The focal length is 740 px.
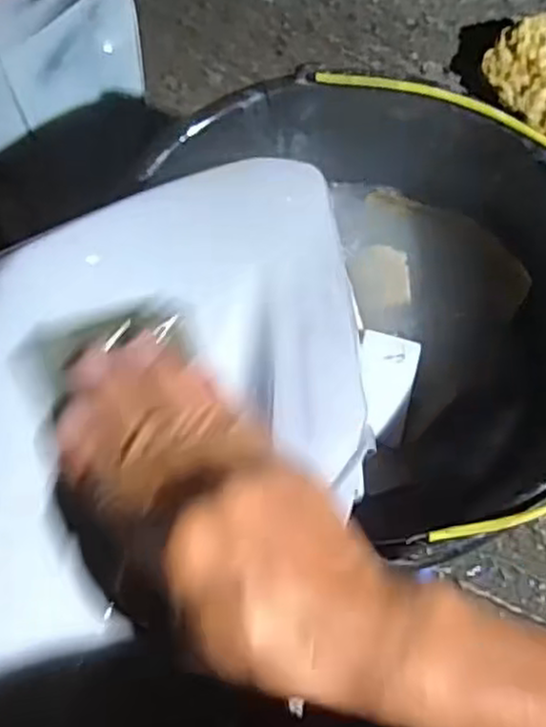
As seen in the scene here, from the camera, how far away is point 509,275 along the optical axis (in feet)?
1.548

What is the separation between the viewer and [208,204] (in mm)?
388

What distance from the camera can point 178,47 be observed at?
691 millimetres

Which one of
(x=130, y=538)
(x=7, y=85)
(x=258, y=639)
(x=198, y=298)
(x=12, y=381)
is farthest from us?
(x=7, y=85)

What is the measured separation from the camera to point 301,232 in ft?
1.324

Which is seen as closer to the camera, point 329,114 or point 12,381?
point 12,381

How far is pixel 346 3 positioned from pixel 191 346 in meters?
0.493

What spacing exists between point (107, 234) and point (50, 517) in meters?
0.136

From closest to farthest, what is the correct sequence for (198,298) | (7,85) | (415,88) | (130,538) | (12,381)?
(130,538) < (12,381) < (198,298) < (415,88) < (7,85)

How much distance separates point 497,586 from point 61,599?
34.4 cm

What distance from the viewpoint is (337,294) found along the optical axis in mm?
400

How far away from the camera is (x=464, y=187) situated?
472 millimetres

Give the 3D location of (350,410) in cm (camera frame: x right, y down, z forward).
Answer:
(4.0, 2.4, 37.8)

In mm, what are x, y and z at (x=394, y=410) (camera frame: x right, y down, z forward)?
(75, 29, 457)

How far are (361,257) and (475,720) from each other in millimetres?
312

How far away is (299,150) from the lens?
486mm

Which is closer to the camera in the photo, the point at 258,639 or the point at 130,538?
the point at 258,639

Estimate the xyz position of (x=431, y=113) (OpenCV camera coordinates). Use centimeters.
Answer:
(9.5, -14.9, 44.2)

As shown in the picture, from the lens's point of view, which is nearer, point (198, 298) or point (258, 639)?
point (258, 639)

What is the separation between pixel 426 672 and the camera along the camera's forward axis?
25.7 centimetres

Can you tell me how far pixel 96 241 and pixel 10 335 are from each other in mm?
62

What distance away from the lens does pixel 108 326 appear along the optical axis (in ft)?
1.119
